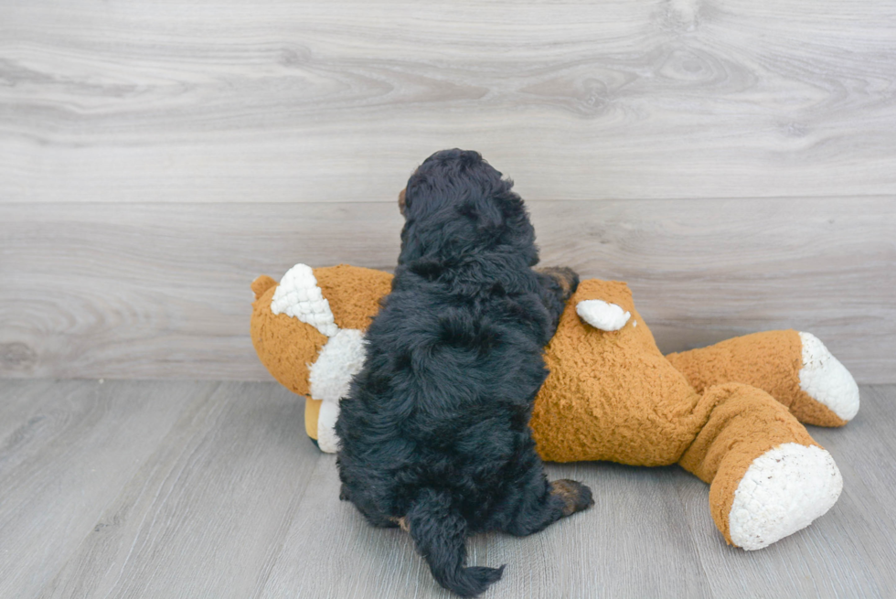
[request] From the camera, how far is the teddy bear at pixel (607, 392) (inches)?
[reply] About 25.4 in from the camera.
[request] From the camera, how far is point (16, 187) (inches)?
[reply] About 31.4 in from the camera.
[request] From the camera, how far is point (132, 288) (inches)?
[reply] About 32.2 in from the camera.
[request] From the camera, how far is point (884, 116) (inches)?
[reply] About 28.3 in from the camera.
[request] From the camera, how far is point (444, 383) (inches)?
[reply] About 22.2 in from the camera.
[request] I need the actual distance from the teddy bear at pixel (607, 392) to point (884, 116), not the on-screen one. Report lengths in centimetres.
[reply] The distance is about 32.1 cm.
